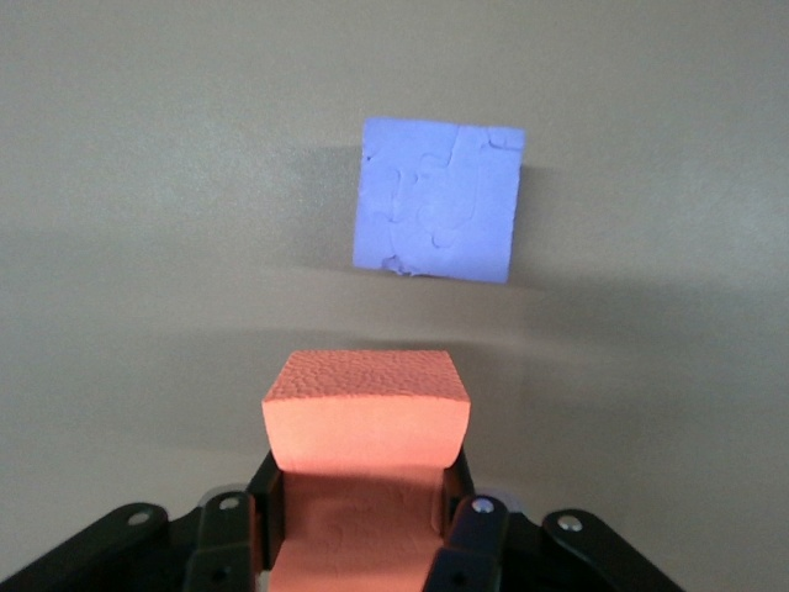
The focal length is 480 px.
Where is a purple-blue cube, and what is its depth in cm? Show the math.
Location: (439, 181)
Opposite edges: (359, 193), (515, 206)
Size in pixels = sqrt((515 - 359)**2 + (206 - 193)**2) = 157 px
True size ~ 6.0 cm
Distance = focal length * true size / size in pixels = 480 * 6.0 / 157 = 18.3 cm
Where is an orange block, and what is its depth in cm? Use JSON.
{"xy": [365, 426], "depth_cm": 14.0}
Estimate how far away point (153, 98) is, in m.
0.24
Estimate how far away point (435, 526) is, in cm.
14.6
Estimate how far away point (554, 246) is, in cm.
24.2
